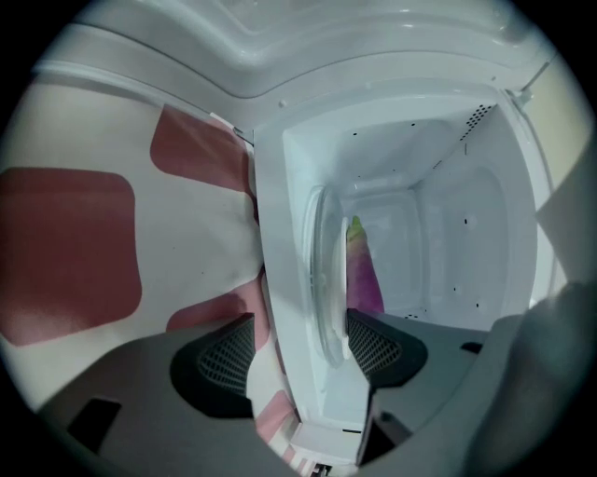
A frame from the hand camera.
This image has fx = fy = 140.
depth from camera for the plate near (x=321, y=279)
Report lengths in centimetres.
Depth: 10.7 cm.
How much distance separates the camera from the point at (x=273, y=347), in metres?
Estimated at 0.120 m.
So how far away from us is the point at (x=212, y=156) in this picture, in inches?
The camera is 3.3 in from the point at (x=212, y=156).
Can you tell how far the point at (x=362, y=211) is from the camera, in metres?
Around 0.301 m.
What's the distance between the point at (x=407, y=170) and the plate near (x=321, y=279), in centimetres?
roughly 24.5 cm
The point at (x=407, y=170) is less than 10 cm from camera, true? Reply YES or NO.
NO
